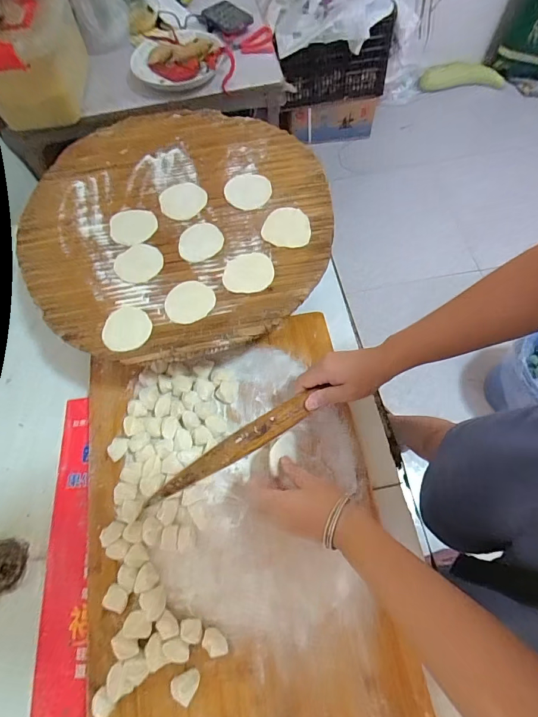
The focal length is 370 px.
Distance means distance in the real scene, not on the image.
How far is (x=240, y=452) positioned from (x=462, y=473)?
339 millimetres

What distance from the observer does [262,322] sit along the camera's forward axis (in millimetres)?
478

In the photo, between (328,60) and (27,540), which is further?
(328,60)

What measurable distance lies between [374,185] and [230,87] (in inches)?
40.67

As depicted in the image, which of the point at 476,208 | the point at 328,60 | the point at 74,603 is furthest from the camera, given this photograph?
the point at 476,208

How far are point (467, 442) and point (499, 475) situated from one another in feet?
0.42

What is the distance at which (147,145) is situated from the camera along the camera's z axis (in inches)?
24.72

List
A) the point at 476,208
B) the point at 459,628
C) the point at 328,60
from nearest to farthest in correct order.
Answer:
the point at 459,628 < the point at 328,60 < the point at 476,208

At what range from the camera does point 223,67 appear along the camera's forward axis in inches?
32.67

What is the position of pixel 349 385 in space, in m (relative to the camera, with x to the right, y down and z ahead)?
(0.095, 0.032, 0.443)

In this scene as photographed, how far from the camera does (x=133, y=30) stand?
0.92 m

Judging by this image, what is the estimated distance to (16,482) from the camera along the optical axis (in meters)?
0.53

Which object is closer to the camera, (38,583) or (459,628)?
(459,628)

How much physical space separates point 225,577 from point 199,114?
2.362 feet

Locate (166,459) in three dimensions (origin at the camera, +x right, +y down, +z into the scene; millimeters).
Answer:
(-136, 136, 501)

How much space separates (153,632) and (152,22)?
1260 mm

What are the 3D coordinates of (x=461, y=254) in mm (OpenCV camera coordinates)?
(824, -444, 1603)

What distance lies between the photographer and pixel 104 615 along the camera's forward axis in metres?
0.44

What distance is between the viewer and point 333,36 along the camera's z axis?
1388 millimetres

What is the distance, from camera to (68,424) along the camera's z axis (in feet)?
1.82

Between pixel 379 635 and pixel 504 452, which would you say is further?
pixel 504 452

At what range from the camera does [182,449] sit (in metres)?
0.50

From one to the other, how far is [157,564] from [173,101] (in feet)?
2.94
